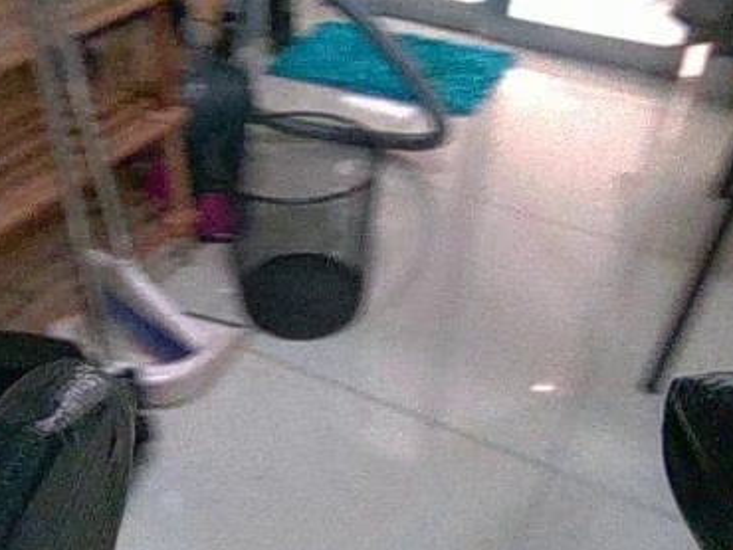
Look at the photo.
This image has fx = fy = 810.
(1) Point column 115, row 398 closer than 0.17 metres to the lens?
Solution: yes
(2) What's the camera's distance to point column 157, row 133 (metres)? Roughly is fine.
Solution: 1.12 metres
(3) From this vantage point, how far off is point column 88, row 376 (metres)? Roughly is fine.
Solution: 0.09 metres
(4) is point column 12, row 161 closer than 0.6 metres to the camera
Solution: no
(5) Range to point column 718, row 549 (metres)? Roughly is fine.
Solution: 0.09 metres
(6) Estimate the camera's range to point column 70, row 459. [metres] Roughly is fine.
Solution: 0.07 metres
